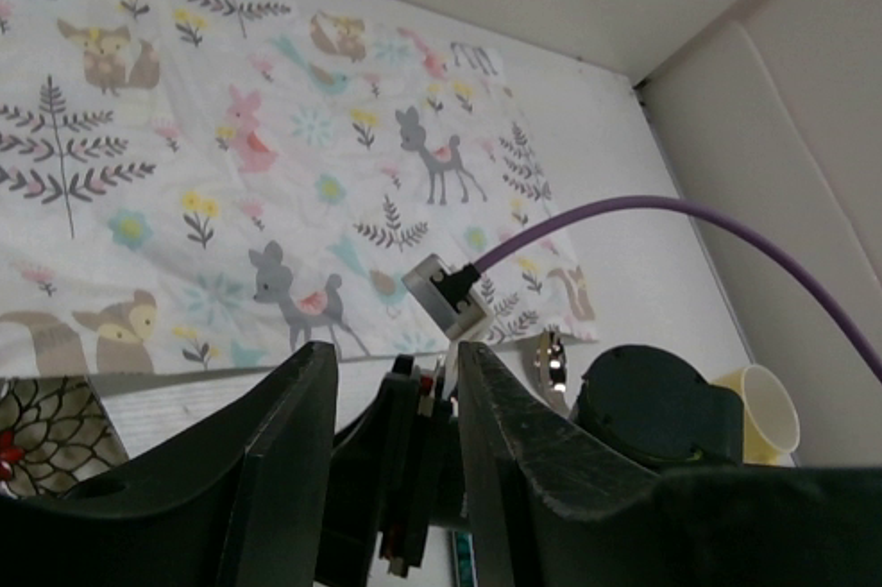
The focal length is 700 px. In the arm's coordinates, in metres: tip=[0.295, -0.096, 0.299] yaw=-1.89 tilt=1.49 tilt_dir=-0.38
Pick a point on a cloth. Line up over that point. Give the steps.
Cloth: at (183, 169)
Spot straight below the gripper: (92, 572)
Offset right in the picture: about -0.003 m
Offset up in the picture: about 0.261 m
Picture right, in the arm's axes = (cos(yaw), sin(yaw)) = (cos(-1.89), sin(-1.89)) = (-0.314, -0.949)
Picture up, in the arm's axes = (-sin(yaw), cos(yaw)) = (0.949, -0.314)
Move = offset right * picture right + offset up * picture up = -0.003 * (-0.314, -0.949) + 0.261 * (0.949, -0.314) = (0.249, -0.079) m
Goal = tip + move = (0.295, -0.096) + (0.249, -0.079) = (0.544, -0.175) m
Length of the move = sqrt(0.249^2 + (-0.079)^2) = 0.261 m
Already lined up (within 0.02 m)? 0.261 >= 0.02, so no
